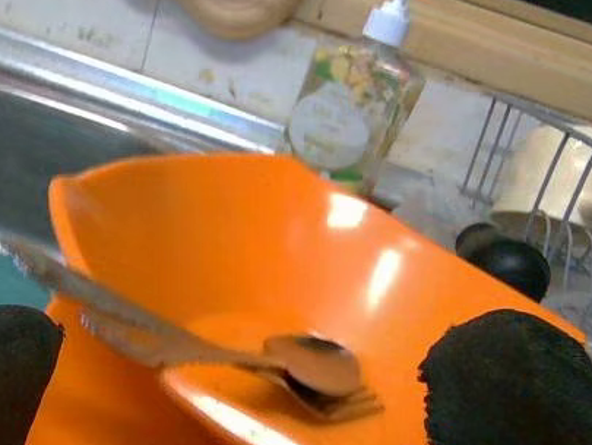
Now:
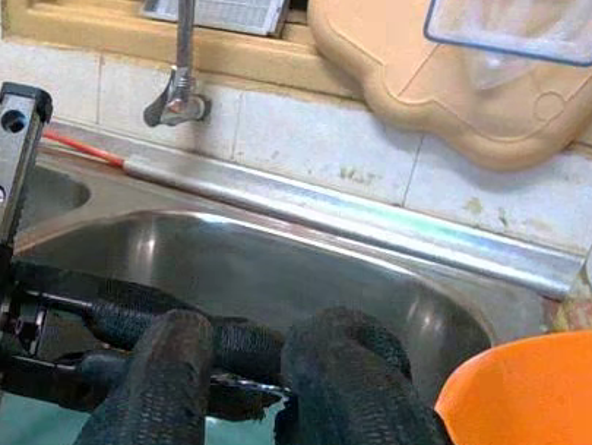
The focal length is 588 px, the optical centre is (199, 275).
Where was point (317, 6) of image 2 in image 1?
out of view
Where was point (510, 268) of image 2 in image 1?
[234, 136]
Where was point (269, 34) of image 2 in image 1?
out of view
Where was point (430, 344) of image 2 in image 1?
hidden
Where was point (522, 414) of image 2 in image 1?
[195, 225]
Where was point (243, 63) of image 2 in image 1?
out of view
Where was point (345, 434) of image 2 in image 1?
on the gripper
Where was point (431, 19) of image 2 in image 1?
out of view
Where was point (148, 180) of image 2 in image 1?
out of view
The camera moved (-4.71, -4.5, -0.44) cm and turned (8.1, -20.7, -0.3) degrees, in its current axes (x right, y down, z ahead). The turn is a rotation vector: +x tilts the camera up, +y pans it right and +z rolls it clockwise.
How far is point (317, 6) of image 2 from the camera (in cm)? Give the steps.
Match in image 1: out of view, so can't triangulate
Depth ≈ 55.5 cm
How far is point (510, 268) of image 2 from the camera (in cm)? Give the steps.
Match in image 1: (234, 136)
Lens distortion: small
Without the rotation = (234, 136) rotated by (-8.1, 20.7, 0.3) degrees = (459, 214)
Disparity in y = 214 - 268 = -54 px
Pixels from centre = 214 - 275 = -61 px
Depth = (focal length · move down - pixels from centre · move ahead) / disparity = (588 · (-4.5) - (-61) · (-0.44)) / (-54) = (-2646 - 26.84) / (-54) = -2672.84 / (-54) = 49.5 cm
